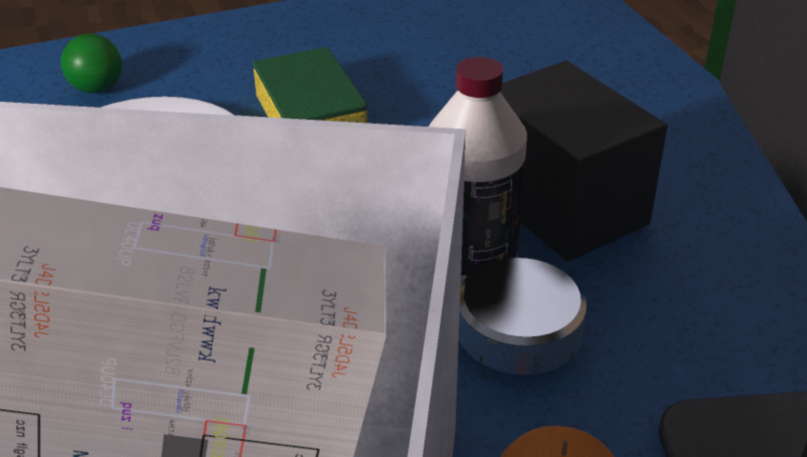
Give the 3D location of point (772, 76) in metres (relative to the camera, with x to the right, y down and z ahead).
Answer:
(0.224, -0.092, 0.636)

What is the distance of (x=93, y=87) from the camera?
3.084 feet

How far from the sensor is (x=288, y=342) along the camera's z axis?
0.417 meters

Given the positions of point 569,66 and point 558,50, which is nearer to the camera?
point 569,66

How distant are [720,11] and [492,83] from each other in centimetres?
109.5

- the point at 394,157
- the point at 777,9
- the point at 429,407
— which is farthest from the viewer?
the point at 777,9

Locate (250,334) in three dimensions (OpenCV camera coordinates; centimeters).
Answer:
(-6.0, 4.2, 41.4)

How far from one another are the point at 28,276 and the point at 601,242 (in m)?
0.479

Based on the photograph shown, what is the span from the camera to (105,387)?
1.410 feet

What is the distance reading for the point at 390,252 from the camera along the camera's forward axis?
557 millimetres

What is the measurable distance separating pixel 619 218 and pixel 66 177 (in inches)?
15.98

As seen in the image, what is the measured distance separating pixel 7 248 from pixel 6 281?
1.9cm

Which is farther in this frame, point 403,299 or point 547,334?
point 547,334

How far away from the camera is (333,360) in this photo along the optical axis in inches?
16.66

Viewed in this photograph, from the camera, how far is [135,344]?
0.416 metres

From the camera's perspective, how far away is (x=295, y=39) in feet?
3.418

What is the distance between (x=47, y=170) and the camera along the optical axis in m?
0.550
